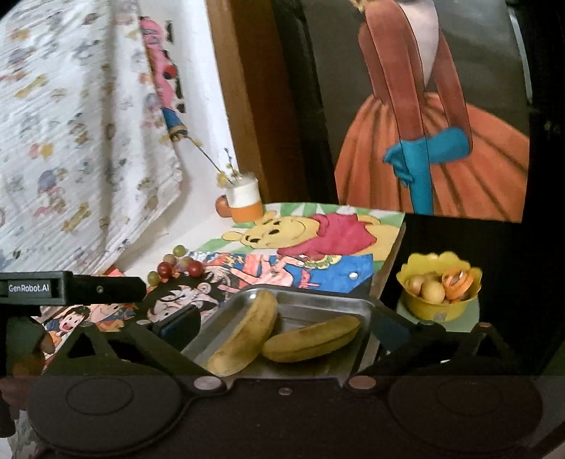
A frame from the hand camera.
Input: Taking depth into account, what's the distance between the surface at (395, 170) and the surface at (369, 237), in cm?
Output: Approximately 34.3 cm
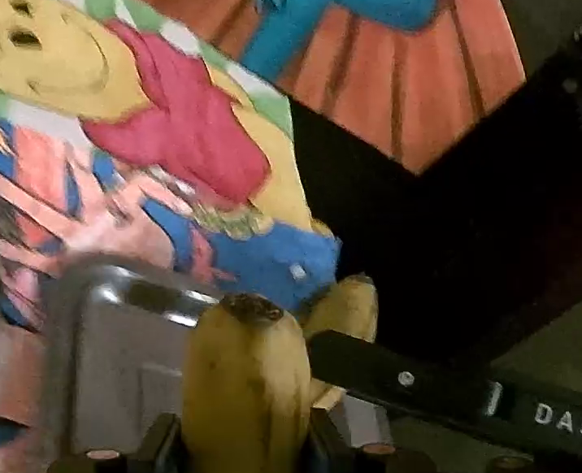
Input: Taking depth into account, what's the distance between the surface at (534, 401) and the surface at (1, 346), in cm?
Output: Approximately 21.5 cm
